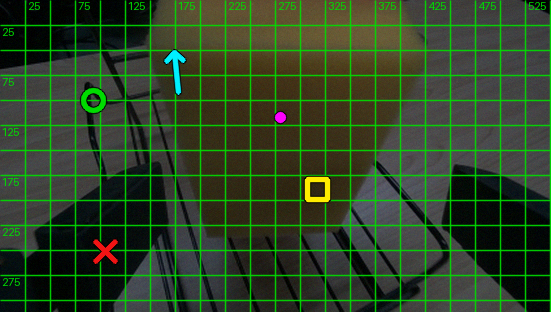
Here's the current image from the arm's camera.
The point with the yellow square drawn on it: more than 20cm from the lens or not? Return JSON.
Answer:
{"value": false}
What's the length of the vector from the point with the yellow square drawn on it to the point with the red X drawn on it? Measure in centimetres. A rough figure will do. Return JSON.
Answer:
{"value_cm": 8}
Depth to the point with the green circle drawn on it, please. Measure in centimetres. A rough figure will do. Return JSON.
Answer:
{"value_cm": 25}
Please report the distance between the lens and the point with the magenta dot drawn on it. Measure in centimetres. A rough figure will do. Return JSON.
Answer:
{"value_cm": 8}
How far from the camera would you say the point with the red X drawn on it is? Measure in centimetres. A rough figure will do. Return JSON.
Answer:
{"value_cm": 6}
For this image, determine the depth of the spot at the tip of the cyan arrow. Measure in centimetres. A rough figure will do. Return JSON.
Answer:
{"value_cm": 6}
